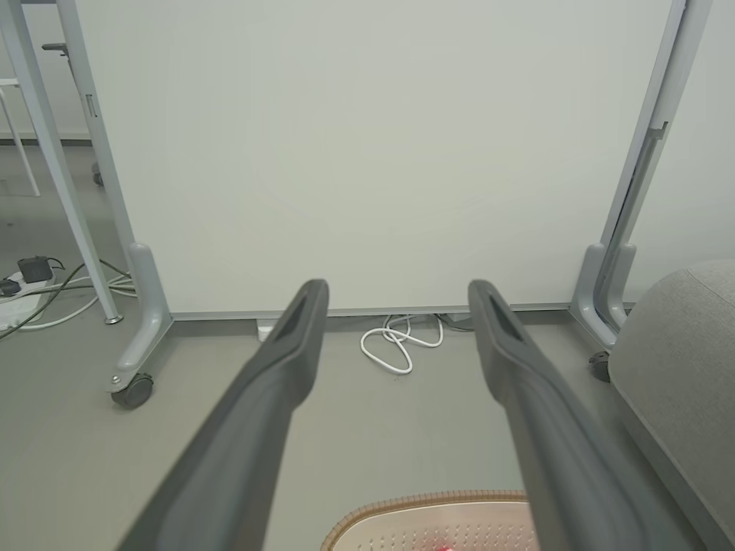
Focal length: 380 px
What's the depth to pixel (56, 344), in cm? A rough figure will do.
90 cm
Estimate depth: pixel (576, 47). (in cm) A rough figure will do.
60 cm
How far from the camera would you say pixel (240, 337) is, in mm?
910 mm
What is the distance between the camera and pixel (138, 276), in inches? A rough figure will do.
31 in
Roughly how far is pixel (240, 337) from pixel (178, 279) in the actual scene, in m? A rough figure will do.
0.19 m
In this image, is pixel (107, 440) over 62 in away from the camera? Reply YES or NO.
NO
